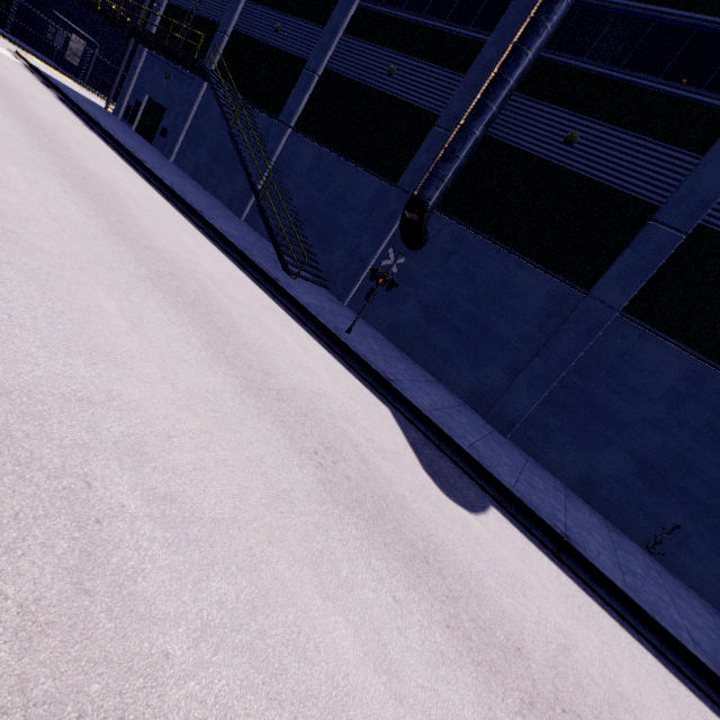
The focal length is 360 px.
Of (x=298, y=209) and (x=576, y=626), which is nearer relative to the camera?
(x=576, y=626)

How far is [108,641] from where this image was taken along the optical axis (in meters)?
2.08

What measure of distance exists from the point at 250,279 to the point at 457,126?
27.3ft

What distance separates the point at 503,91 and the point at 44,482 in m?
14.3

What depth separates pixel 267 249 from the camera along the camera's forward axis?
1543cm

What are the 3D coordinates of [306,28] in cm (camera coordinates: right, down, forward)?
(-255, -1583, 1720)

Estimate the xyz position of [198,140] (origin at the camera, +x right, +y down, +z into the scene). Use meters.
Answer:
(-9.31, -12.69, 20.77)

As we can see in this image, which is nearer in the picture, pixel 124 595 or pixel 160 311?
pixel 124 595

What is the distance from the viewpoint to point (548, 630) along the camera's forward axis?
4.68 meters

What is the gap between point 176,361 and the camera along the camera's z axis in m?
4.86

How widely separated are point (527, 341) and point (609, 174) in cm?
545

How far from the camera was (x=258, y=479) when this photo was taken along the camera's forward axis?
12.8 feet

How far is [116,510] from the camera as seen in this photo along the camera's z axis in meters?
2.74

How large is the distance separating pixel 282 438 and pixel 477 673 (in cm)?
321

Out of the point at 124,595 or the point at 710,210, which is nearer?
the point at 124,595

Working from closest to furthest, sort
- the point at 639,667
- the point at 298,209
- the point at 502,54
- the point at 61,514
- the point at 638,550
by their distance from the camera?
the point at 61,514
the point at 639,667
the point at 638,550
the point at 502,54
the point at 298,209

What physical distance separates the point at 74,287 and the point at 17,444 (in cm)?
306

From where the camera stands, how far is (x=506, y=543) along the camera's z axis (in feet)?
19.9

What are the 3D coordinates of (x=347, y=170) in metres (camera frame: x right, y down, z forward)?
(-0.56, -8.18, 15.54)

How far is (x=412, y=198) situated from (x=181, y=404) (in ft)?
35.6

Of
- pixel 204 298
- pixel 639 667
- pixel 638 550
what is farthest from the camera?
pixel 638 550

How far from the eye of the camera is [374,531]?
14.1 feet

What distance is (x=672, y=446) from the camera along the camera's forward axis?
32.0 ft
